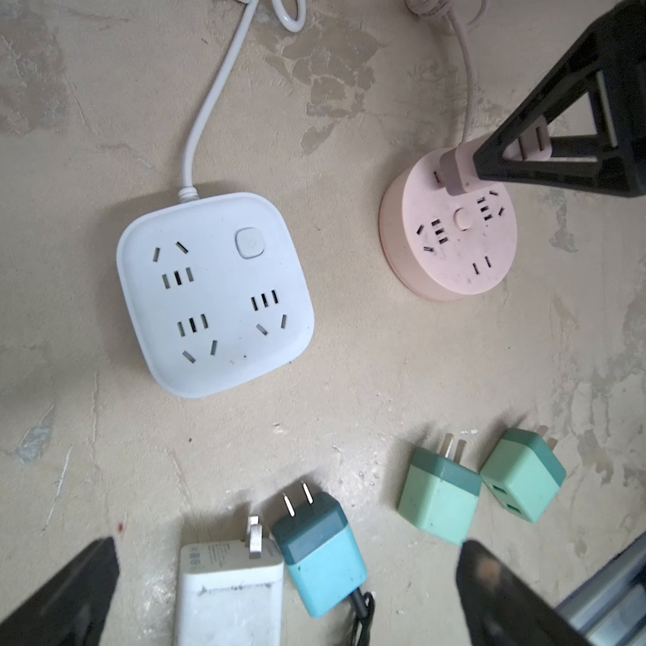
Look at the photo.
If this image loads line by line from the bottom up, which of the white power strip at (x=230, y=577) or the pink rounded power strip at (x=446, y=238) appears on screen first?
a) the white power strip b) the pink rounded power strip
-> a) the white power strip
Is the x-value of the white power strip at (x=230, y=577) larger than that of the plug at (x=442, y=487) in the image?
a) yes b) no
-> b) no
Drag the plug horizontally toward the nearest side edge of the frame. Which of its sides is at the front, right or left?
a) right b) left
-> a) right
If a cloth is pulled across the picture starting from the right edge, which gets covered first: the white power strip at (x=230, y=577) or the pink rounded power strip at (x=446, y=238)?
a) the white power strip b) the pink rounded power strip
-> b) the pink rounded power strip
